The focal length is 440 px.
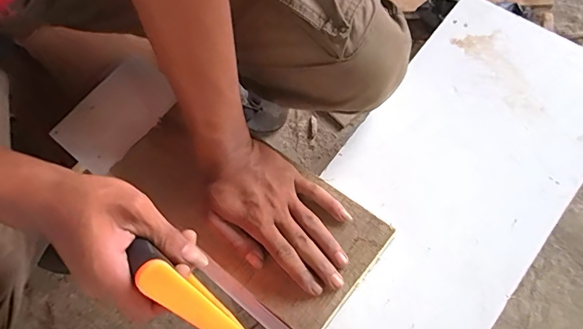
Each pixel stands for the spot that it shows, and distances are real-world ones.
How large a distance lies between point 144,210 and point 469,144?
33.6cm

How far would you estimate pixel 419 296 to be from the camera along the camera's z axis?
415 millimetres

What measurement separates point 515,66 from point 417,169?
16.7cm

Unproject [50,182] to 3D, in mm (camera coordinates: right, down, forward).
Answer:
(-170, 13, 313)

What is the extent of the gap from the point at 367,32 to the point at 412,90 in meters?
0.124

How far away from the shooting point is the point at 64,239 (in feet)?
0.982

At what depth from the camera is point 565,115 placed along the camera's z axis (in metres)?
0.466

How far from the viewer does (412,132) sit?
1.572 feet

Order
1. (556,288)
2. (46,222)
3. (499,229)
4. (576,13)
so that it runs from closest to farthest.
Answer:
1. (46,222)
2. (499,229)
3. (556,288)
4. (576,13)

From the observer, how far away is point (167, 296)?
0.279 metres

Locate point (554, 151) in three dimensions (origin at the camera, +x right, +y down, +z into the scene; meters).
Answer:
(0.275, -0.013, 0.453)

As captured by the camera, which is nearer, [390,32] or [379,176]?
[390,32]

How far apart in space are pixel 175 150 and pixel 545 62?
427mm

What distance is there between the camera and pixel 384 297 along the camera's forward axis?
16.39 inches

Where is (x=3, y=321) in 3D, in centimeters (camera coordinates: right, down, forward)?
(-26.1, 14.3, 39.7)

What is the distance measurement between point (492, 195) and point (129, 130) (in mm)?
423

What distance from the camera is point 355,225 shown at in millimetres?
413

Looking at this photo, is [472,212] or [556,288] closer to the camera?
[472,212]

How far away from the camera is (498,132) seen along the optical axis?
1.521ft

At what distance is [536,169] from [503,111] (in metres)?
0.072

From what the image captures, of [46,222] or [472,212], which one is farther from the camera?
[472,212]

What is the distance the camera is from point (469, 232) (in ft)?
1.423

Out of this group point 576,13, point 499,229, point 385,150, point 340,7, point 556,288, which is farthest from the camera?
point 576,13
